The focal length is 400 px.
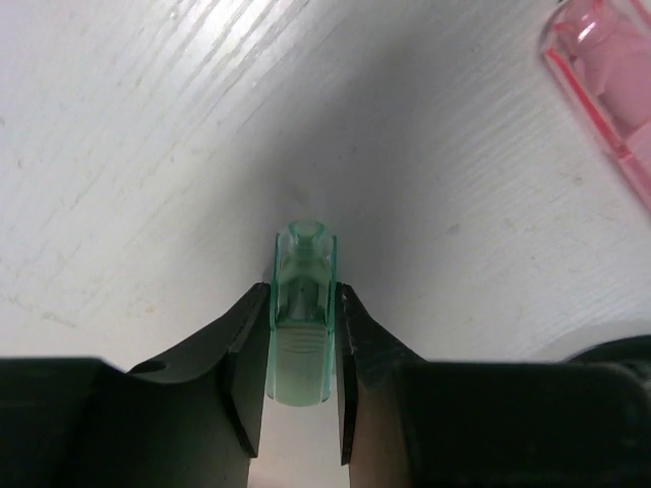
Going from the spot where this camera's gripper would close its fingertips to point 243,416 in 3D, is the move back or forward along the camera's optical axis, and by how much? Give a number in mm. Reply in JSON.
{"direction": "back", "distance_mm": 58}

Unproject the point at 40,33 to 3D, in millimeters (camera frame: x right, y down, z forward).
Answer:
(-77, -59, 109)

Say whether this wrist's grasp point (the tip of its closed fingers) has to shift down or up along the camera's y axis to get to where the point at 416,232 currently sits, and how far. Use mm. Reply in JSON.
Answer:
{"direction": "up", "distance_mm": 22}

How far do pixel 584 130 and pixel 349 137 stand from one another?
0.071 m

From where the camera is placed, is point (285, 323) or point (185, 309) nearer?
point (285, 323)

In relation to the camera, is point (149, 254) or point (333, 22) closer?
point (333, 22)

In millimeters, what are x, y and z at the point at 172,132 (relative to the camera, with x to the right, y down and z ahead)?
(-45, -36, 123)

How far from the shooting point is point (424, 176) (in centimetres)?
12.8

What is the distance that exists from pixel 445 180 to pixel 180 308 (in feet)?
0.370

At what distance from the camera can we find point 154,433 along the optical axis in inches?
2.03

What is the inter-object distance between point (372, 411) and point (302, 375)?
0.093 metres

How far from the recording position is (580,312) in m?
0.157

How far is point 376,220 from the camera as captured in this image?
0.451ft

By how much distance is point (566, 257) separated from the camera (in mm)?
143

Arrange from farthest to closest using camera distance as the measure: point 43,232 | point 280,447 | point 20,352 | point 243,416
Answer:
1. point 280,447
2. point 20,352
3. point 43,232
4. point 243,416

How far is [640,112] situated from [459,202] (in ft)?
0.182

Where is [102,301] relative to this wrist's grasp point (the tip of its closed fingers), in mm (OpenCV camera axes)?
(-83, 5, 13)

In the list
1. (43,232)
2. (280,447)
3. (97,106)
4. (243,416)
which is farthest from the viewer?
(280,447)

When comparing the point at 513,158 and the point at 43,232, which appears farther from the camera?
the point at 43,232

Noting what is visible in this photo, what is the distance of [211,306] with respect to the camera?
0.529 ft

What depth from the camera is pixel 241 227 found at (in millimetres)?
141

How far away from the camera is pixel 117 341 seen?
0.573 ft

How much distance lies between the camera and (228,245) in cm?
14.5

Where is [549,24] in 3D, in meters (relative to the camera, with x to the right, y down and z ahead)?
(0.061, -0.059, 0.104)

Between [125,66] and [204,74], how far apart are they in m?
0.023

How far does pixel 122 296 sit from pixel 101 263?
0.016 meters

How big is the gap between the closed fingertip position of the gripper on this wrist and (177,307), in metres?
0.054
